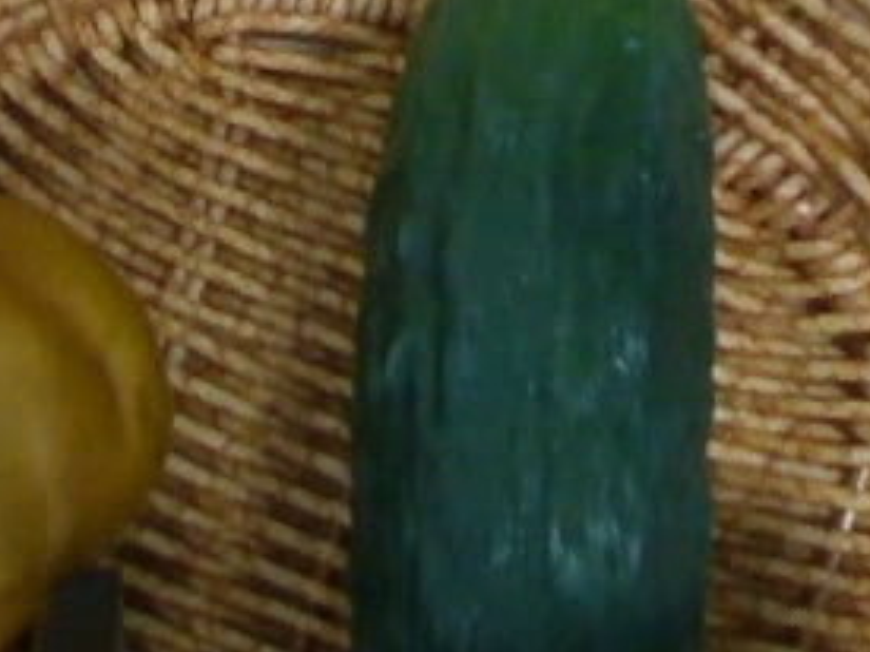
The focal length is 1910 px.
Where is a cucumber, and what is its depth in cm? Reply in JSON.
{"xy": [536, 337], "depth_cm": 20.3}
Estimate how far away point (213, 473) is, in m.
0.247
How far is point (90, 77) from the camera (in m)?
0.254
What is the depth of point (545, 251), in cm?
20.5
